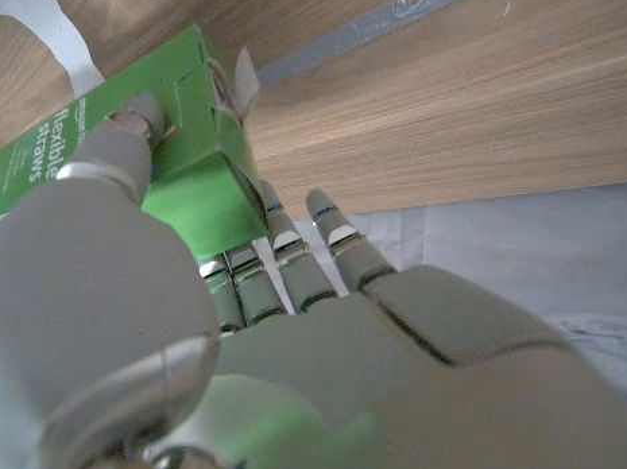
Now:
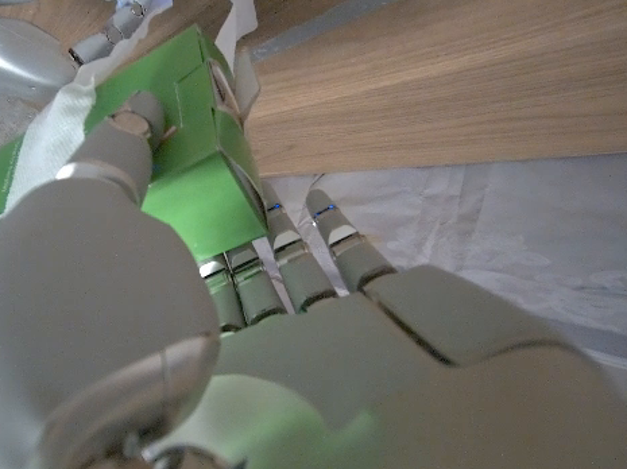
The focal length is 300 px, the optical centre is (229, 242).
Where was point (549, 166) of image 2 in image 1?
[475, 208]
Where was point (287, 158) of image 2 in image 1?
hidden
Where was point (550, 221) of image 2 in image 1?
[487, 264]
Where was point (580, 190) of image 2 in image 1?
[507, 231]
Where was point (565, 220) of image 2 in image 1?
[500, 262]
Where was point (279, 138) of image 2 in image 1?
hidden
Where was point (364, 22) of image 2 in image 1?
[282, 88]
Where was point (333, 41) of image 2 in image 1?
[254, 106]
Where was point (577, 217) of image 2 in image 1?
[510, 259]
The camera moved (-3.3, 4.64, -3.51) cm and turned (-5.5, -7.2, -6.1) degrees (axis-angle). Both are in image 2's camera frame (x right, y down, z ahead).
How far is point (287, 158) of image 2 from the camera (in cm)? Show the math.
In image 1: hidden, so can't triangulate
Estimated depth ≈ 55.5 cm
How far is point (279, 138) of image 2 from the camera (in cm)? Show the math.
In image 1: hidden, so can't triangulate
Estimated depth ≈ 50.3 cm
